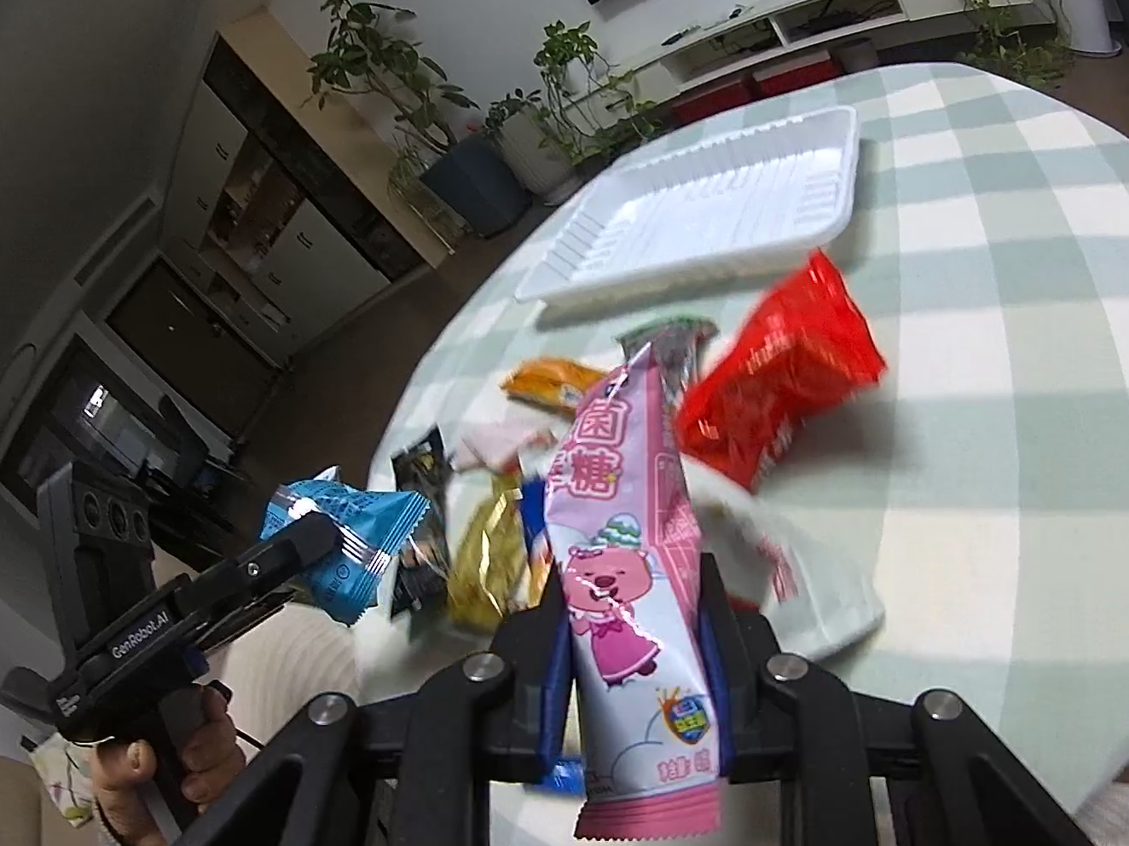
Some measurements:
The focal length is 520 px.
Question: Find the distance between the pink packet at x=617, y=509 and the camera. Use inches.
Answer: 4.2 in

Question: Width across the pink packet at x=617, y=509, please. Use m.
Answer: 0.025 m

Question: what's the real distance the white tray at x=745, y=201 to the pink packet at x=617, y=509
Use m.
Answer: 0.345 m

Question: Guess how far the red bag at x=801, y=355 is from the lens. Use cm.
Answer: 17.4 cm

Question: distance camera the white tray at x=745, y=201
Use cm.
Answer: 37.4 cm

